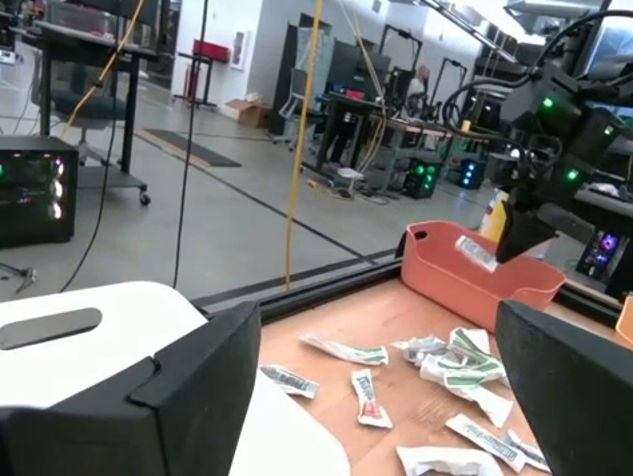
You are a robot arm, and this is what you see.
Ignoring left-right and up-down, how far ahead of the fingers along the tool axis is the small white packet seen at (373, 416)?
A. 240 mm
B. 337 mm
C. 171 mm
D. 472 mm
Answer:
C
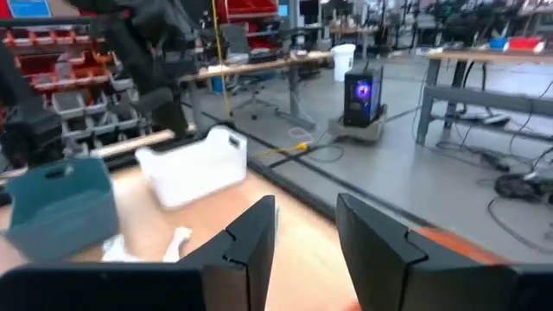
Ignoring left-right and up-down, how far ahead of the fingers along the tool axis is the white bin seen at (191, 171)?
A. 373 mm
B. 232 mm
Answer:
A
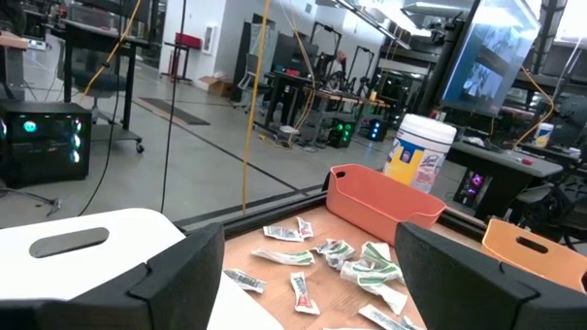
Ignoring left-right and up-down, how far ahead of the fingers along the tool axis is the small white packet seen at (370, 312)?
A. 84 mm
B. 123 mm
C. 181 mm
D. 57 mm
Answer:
C
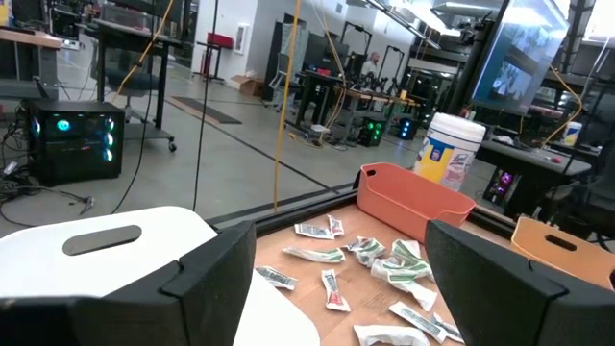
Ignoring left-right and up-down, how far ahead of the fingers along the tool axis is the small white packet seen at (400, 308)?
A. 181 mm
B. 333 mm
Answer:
A
